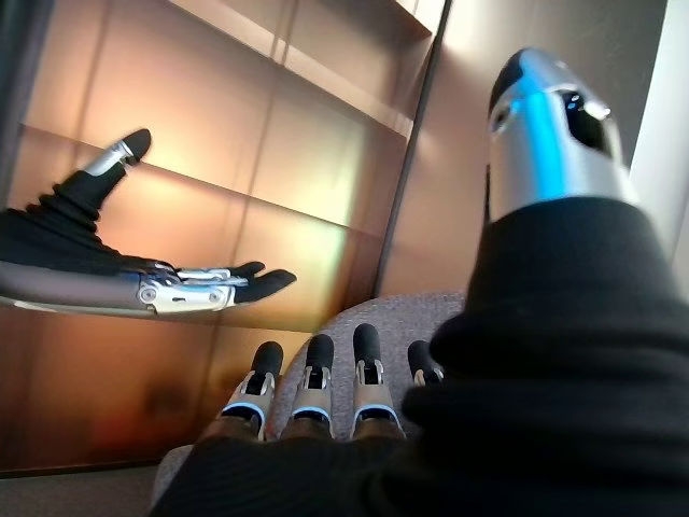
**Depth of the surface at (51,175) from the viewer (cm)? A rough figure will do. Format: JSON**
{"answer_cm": 84}

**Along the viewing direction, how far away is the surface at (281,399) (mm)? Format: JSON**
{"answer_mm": 635}

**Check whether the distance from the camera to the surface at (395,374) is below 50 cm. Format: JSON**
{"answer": false}

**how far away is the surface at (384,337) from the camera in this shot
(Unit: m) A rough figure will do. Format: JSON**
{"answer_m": 0.74}

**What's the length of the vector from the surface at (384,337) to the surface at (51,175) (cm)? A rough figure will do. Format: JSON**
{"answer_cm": 93}

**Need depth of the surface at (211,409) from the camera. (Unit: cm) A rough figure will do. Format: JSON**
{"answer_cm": 111}

